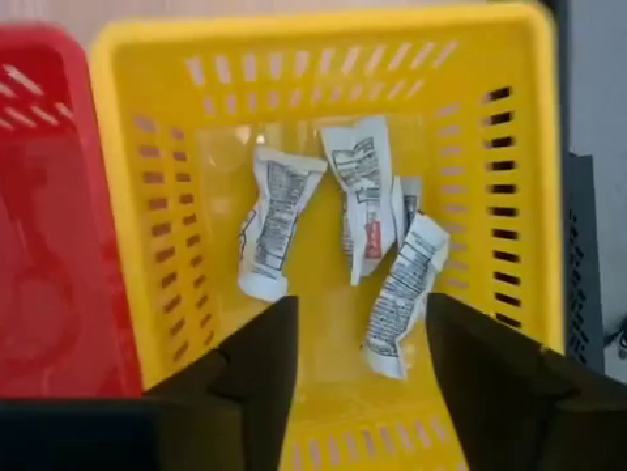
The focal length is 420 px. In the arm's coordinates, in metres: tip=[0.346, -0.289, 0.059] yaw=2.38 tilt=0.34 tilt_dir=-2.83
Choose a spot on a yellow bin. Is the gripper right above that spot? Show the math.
Yellow bin: at (218, 83)
Spot straight below the gripper: (324, 279)
Gap right in the picture ≈ -0.037 m
Gap up in the picture ≈ 0.062 m
Picture right, in the arm's axes = (cos(yaw), sin(yaw)) = (cos(2.38), sin(2.38)) = (-0.724, 0.690)
Picture up, in the arm's axes = (-sin(yaw), cos(yaw)) = (-0.690, -0.724)
Move = gap right × picture right + gap up × picture up = -0.037 × (-0.724, 0.690) + 0.062 × (-0.690, -0.724) = (-0.016, -0.070) m
Goal = tip + move = (0.346, -0.289) + (-0.016, -0.070) = (0.330, -0.359) m
Length of the move = √((-0.016)² + (-0.070)²) = 0.072 m
Lined up (within 0.02 m)? 0.072 ≥ 0.02, so no
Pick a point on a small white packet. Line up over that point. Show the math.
Small white packet: at (288, 174)
Spot straight below the gripper: (324, 279)
Gap right in the picture ≈ -0.015 m
Gap up in the picture ≈ 0.039 m
Picture right, in the arm's axes = (cos(yaw), sin(yaw)) = (cos(2.38), sin(2.38)) = (-0.724, 0.690)
Picture up, in the arm's axes = (-sin(yaw), cos(yaw)) = (-0.690, -0.724)
Move = gap right × picture right + gap up × picture up = -0.015 × (-0.724, 0.690) + 0.039 × (-0.690, -0.724) = (-0.016, -0.039) m
Goal = tip + move = (0.346, -0.289) + (-0.016, -0.039) = (0.330, -0.328) m
Length of the move = √((-0.016)² + (-0.039)²) = 0.042 m
Lined up to begin with (within 0.02 m)? 0.042 ≥ 0.02, so no
